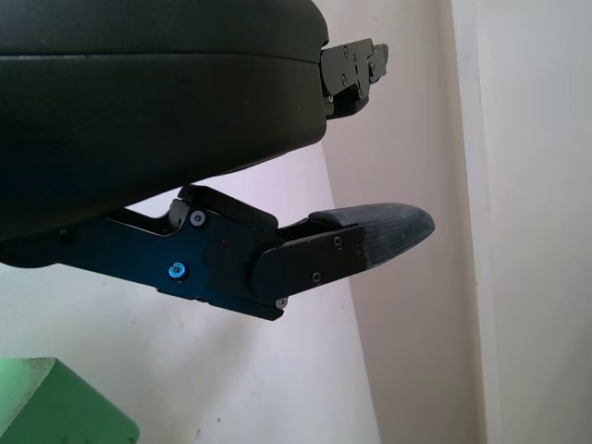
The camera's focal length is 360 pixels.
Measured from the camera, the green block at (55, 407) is 9.9 centimetres away.
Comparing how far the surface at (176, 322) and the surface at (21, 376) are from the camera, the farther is the surface at (176, 322).
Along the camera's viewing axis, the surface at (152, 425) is 18.6 centimetres out.
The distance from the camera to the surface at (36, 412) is 9.4 centimetres.
